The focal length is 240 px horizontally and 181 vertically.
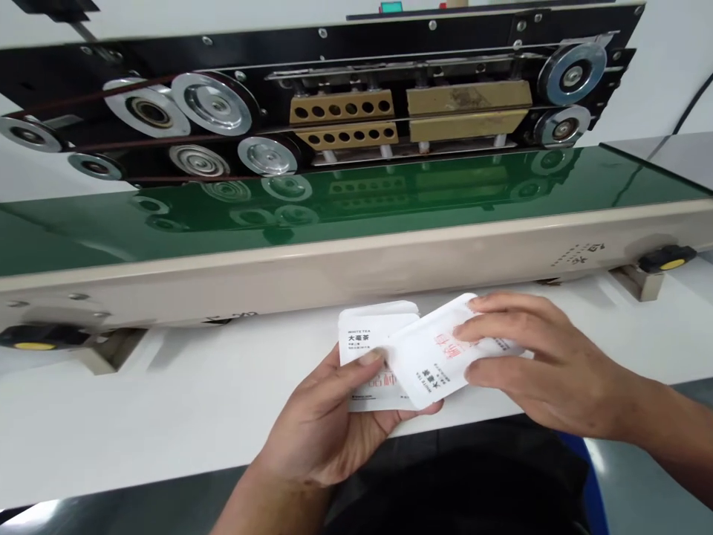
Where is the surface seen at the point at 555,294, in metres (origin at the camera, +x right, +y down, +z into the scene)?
(0.229, 0.042, 0.225)

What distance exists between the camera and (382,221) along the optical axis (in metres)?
0.366

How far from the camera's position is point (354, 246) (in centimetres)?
17.7

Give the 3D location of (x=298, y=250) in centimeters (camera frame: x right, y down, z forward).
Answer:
(-4.0, -1.6, 19.1)

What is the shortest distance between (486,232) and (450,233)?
2.6 centimetres

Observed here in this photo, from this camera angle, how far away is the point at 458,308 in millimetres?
161

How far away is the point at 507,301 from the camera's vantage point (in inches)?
5.21

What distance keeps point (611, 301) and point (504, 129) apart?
272 mm

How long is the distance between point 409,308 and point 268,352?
0.214 m

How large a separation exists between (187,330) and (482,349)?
33.3cm

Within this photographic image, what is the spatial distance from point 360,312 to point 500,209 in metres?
0.284

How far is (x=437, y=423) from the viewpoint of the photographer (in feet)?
0.585

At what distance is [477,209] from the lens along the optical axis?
0.320 meters

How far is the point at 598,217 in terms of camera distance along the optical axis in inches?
5.12

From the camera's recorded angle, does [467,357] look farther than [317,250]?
No

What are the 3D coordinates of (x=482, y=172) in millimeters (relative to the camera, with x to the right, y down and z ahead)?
(142, -147, 246)

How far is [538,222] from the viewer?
0.142 metres

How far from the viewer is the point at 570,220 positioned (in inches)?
5.34

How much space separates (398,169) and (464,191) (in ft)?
0.286
